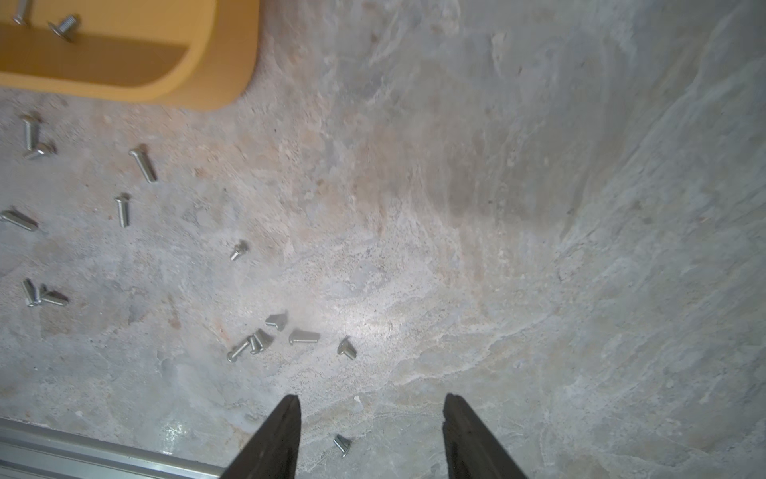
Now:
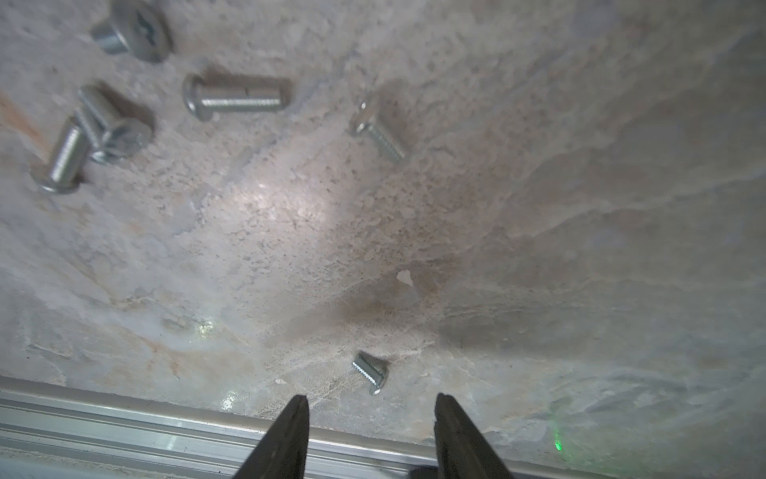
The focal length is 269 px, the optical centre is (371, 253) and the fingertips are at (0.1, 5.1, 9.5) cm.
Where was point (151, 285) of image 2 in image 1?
[247, 397]
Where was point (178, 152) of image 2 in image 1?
[278, 349]
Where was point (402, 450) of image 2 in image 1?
out of view
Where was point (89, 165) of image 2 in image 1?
[243, 351]
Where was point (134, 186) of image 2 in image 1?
[257, 358]
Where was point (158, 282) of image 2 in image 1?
[251, 396]
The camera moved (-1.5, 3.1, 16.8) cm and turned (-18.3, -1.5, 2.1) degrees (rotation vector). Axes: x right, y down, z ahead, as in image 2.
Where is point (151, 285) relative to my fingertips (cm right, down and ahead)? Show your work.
Match in image 1: (247, 397)
Lens distortion: small
Corrected for the turn = (247, 397) rotated by (18.3, 1.5, -2.1) degrees = (271, 303)
Parallax in x = 271 - 151 = 120 px
Pixels from centre = 271 - 371 = -100 px
Depth = (focal length * move right - pixels from centre * move ahead) / parallax = (269 * (-1.5) - (-100) * 16.8) / 120 = (-403.5 - (-1680)) / 120 = 1276.5 / 120 = 10.6 cm
Right of the camera = (x - centre x) * depth / focal length = (151 - 371) * 10.6 / 269 = -8.7 cm
Down from the camera = (y - centre y) * depth / focal length = (285 - 253) * 10.6 / 269 = 1.3 cm
From the fingertips = (right, down, depth) - fingertips = (-8.7, 1.3, 10.6) - (0.1, 5.1, 9.5) = (-8.8, -3.8, 1.1) cm
Between the fingers? no
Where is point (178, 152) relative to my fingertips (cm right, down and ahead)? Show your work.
Match in image 1: (278, 349)
Lens distortion: small
Corrected for the turn = (278, 349) rotated by (18.3, 1.5, -2.1) degrees = (293, 262)
Parallax in x = 293 - 178 = 115 px
Pixels from centre = 293 - 371 = -78 px
Depth = (focal length * move right - pixels from centre * move ahead) / parallax = (269 * (-1.5) - (-78) * 16.8) / 115 = (-403.5 - (-1310.4)) / 115 = 906.9 / 115 = 7.9 cm
Right of the camera ≈ -5.7 cm
Down from the camera ≈ -2.8 cm
From the fingertips = (right, down, depth) - fingertips = (-5.7, -2.8, 7.9) - (0.1, 5.1, 9.5) = (-5.8, -7.9, -1.6) cm
Between the fingers? no
